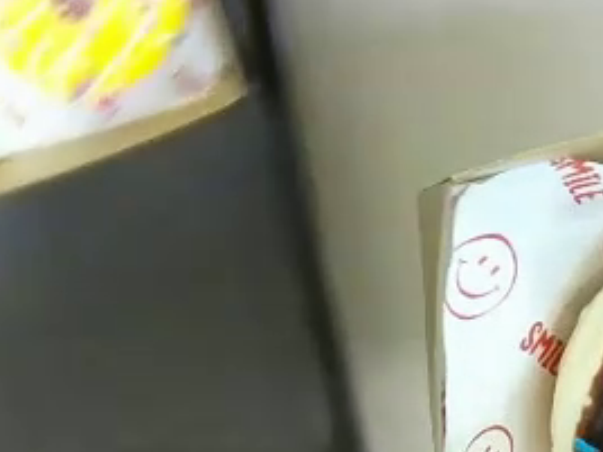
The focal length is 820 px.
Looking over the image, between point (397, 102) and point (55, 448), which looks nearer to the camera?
point (397, 102)

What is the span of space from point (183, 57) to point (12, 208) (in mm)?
121

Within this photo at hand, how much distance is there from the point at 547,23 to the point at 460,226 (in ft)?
0.76

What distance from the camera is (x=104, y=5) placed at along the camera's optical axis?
0.31m

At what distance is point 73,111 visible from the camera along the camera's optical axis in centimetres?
33.4

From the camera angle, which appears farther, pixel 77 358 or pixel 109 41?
pixel 77 358

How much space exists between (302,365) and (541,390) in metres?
0.25

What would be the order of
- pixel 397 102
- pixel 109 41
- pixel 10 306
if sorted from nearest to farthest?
pixel 109 41
pixel 397 102
pixel 10 306

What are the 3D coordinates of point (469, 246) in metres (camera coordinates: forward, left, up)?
(0.135, -0.028, -0.003)

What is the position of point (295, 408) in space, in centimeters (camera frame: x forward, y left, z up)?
(39.6, 0.4, -8.9)

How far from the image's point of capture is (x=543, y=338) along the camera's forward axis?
0.14 metres

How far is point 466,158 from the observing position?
35.4 cm

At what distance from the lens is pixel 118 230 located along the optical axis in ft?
1.23

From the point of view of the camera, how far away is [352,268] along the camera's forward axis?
14.70 inches

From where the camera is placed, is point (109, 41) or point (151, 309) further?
point (151, 309)

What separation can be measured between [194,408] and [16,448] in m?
0.11

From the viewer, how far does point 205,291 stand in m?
0.38

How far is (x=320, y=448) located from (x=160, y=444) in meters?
0.08

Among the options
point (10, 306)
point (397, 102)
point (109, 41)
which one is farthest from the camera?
point (10, 306)

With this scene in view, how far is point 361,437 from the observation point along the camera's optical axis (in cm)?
39.4

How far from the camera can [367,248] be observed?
37.0cm

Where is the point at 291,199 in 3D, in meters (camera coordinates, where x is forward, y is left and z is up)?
(0.363, 0.005, 0.012)

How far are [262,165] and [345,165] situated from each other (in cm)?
3.7
